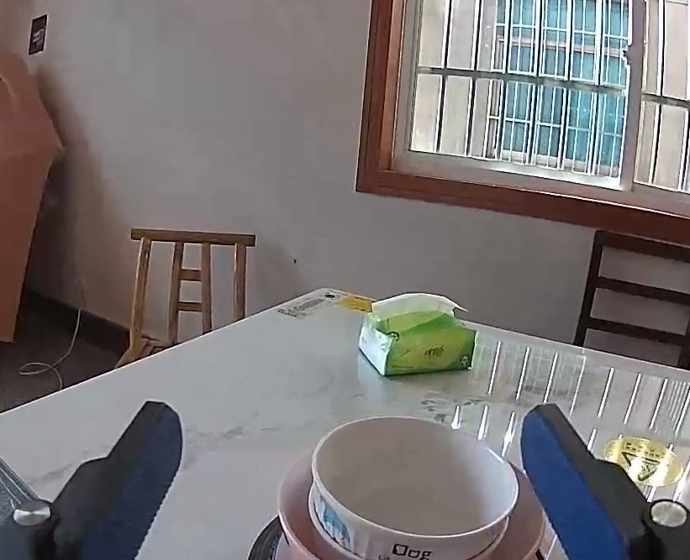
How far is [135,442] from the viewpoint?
0.314 ft

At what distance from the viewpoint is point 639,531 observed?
70 millimetres

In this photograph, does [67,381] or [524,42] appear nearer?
[524,42]

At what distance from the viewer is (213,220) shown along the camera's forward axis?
5.749 ft

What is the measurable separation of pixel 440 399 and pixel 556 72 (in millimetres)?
1194

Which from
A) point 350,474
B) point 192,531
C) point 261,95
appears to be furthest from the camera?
point 261,95

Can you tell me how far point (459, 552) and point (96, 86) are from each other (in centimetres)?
223.0

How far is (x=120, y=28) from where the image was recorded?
5.874 ft

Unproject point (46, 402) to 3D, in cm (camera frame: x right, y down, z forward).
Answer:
(-33.1, 13.8, 49.3)

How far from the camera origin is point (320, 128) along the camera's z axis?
151.0 centimetres

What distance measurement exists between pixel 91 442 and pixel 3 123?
195.8 cm

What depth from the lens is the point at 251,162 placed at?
1.639 meters

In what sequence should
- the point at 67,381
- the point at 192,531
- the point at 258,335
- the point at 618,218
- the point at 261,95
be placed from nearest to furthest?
1. the point at 192,531
2. the point at 258,335
3. the point at 618,218
4. the point at 261,95
5. the point at 67,381

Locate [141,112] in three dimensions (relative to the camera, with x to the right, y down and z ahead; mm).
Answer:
(-790, -645, 1813)

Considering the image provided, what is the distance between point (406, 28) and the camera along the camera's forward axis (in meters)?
1.466

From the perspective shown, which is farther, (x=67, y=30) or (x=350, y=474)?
(x=67, y=30)

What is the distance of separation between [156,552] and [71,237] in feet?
7.148

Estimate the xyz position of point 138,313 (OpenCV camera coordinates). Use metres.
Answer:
(-0.650, 0.109, 1.532)

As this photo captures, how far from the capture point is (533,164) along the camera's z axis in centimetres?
144.9

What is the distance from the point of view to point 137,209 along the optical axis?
1910 mm

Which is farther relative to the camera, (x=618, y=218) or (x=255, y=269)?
(x=255, y=269)

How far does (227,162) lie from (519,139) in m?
0.955

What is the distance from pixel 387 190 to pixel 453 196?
0.638 ft
